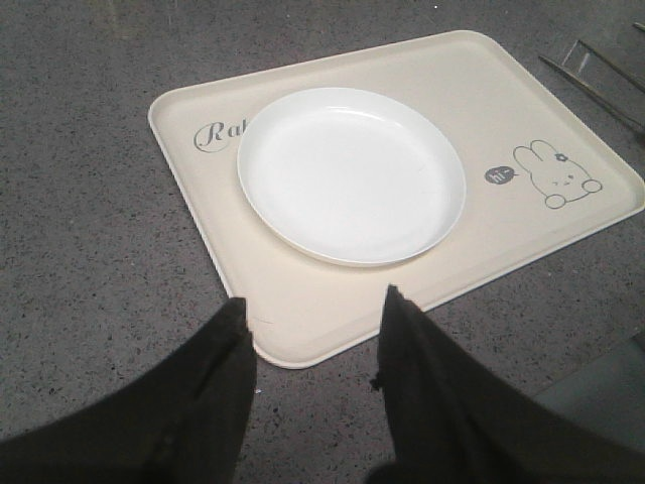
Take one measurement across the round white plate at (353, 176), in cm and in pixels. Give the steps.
Physical size ≈ 18.0 cm
Opposite edges: (239, 149), (462, 205)
Size in the image = √((462 − 239)² + (205 − 149)²) = 230 px
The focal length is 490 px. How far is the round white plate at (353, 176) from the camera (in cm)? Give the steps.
Depth = focal length × physical size ÷ size in the image = 490 × 18.0 ÷ 230 = 38.3 cm
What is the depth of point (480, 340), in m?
0.337
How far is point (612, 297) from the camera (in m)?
0.372
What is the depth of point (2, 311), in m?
0.307
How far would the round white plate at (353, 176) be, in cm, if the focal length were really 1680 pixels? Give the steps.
Depth = focal length × physical size ÷ size in the image = 1680 × 18.0 ÷ 230 = 131.5 cm
